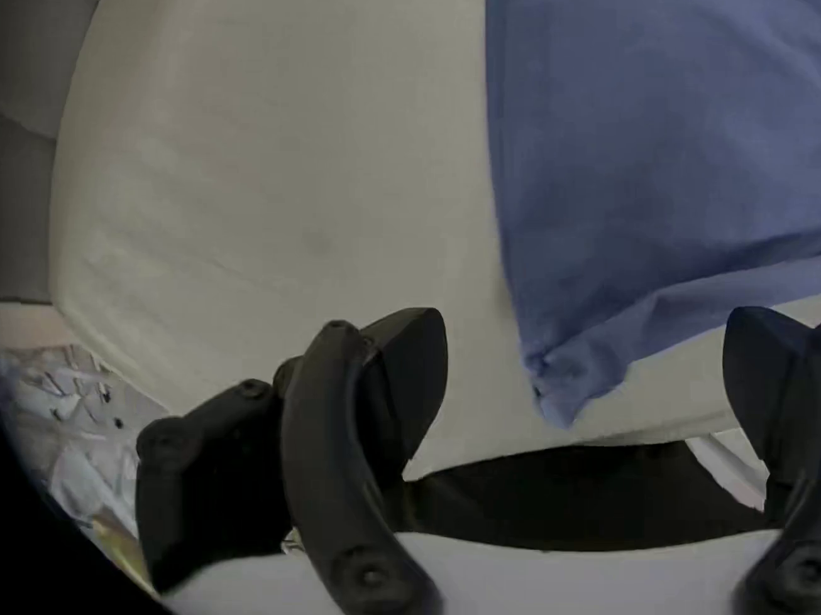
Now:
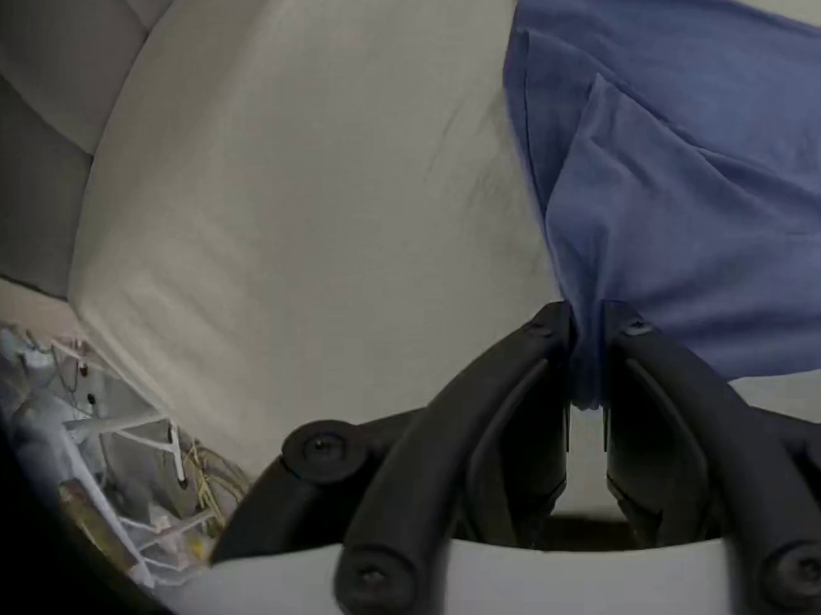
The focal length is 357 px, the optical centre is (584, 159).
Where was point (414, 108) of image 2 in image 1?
out of view
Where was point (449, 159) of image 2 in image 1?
[406, 2]
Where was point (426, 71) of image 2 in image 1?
out of view
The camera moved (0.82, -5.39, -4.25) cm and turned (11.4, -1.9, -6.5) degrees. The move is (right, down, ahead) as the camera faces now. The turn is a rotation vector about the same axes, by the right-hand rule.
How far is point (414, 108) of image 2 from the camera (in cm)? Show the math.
Match in image 1: out of view, so can't triangulate
Depth by eye ≈ 21.4 cm
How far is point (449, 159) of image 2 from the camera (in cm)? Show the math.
Match in image 1: (406, 2)
Lens distortion: too large to triangulate
Depth by eye ≈ 20.6 cm
